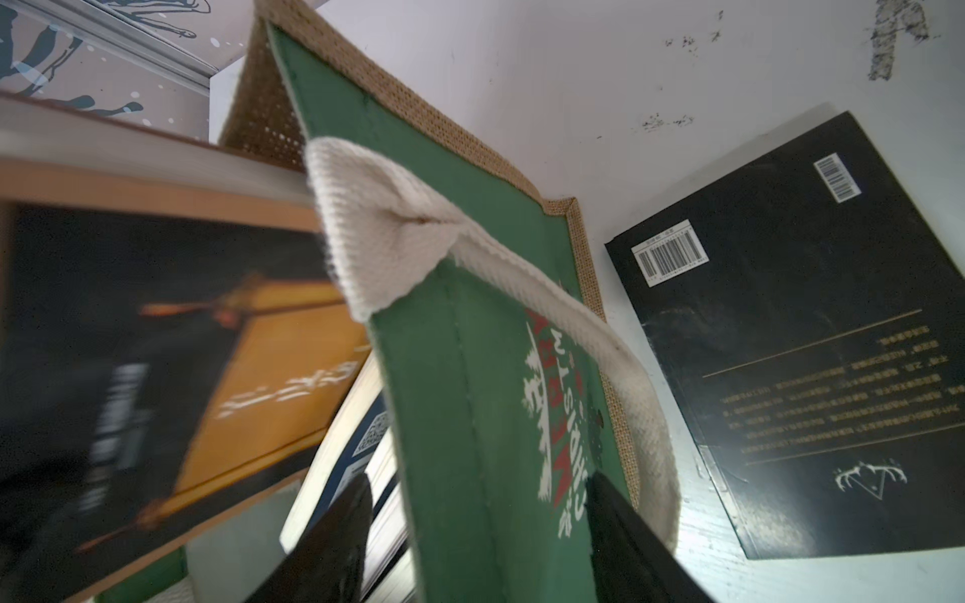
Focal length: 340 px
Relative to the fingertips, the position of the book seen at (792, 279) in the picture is higher.
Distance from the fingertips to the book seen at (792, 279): 22.0 centimeters.
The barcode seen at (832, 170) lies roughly 25.2 centimeters from the fingertips.
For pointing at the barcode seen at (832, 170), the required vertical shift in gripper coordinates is up.
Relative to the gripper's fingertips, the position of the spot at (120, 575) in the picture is lower.
